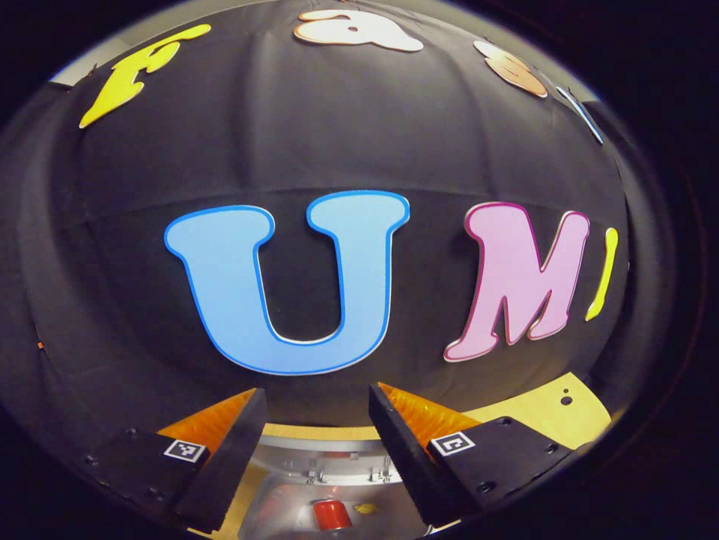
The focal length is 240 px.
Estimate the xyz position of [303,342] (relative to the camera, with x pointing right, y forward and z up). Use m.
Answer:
(-0.082, 0.340, -0.125)

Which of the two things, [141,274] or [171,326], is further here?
[171,326]

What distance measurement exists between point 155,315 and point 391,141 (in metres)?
0.492

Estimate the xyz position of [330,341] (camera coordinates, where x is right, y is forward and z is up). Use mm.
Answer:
(-41, 345, -123)

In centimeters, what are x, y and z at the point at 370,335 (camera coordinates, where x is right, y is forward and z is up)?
(1.9, 35.1, -11.2)

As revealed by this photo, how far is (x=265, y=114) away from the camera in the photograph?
240 mm

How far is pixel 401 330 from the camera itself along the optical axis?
1.182 feet

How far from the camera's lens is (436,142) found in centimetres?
28.1

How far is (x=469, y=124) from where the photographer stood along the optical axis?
0.902 feet

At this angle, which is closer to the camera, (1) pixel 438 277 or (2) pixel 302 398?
(1) pixel 438 277

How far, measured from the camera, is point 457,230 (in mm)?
318

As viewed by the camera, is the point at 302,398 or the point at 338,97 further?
the point at 302,398

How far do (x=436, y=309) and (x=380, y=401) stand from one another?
261 millimetres

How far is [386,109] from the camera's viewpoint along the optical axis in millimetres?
261

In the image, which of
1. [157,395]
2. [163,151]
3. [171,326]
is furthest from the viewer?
[157,395]

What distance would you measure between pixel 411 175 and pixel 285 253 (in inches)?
8.03

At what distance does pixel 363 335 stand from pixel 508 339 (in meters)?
0.302

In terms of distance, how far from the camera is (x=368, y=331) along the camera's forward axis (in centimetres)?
34.9

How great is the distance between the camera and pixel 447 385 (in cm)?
43.0

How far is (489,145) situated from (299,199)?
0.308 meters

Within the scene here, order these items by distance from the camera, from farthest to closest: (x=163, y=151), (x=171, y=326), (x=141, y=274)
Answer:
(x=171, y=326) → (x=141, y=274) → (x=163, y=151)

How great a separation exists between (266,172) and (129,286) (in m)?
0.330

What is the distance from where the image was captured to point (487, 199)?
30.8 cm
